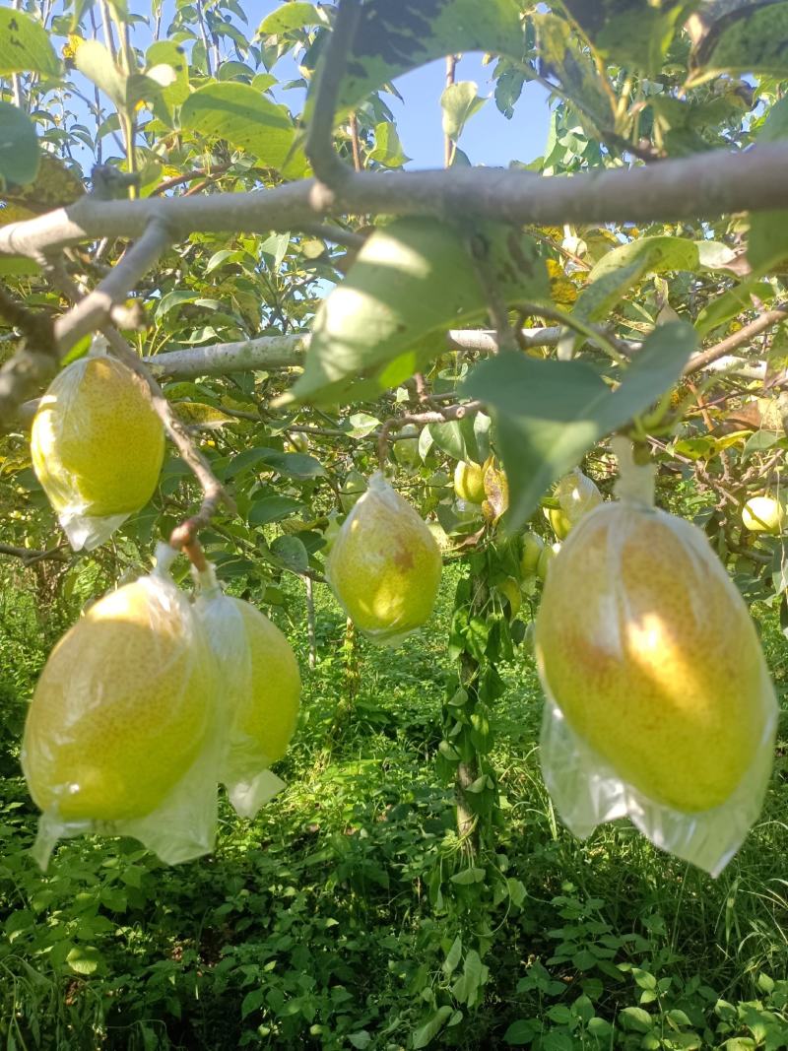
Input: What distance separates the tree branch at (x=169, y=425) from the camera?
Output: 489 mm
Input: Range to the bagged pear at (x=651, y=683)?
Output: 350 mm
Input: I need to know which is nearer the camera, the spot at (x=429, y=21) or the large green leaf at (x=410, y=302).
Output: The large green leaf at (x=410, y=302)
